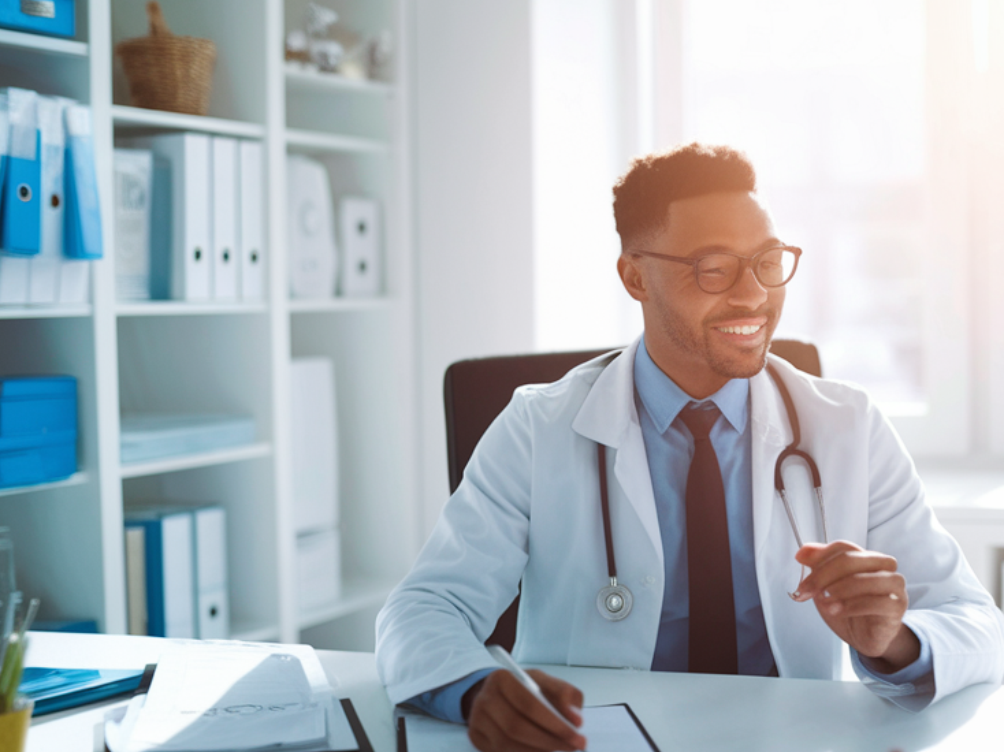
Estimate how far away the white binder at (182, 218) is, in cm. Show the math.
Endpoints: (184, 133), (184, 300)
True size ≈ 33.5 cm
Apparent size = 300 − 133 = 167 px
Focal length ≈ 1290 px
Distance from the camera = focal length × true size / apparent size = 1290 × 33.5 / 167 = 258.8 cm
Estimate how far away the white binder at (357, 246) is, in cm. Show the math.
Endpoints: (360, 196), (359, 297)
True size ≈ 23.8 cm
Apparent size = √((360 − 359)² + (297 − 196)²) = 101 px
Distance from the camera = focal length × true size / apparent size = 1290 × 23.8 / 101 = 304.0 cm
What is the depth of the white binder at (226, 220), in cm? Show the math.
Endpoints: (224, 137), (225, 304)
True size ≈ 34.4 cm
Apparent size = √((225 − 224)² + (304 − 137)²) = 167 px
Distance from the camera = focal length × true size / apparent size = 1290 × 34.4 / 167 = 265.7 cm
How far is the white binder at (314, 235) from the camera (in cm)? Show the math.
Endpoints: (309, 158), (311, 298)
True size ≈ 31.6 cm
Apparent size = √((311 − 309)² + (298 − 158)²) = 140 px
Distance from the camera = focal length × true size / apparent size = 1290 × 31.6 / 140 = 291.2 cm
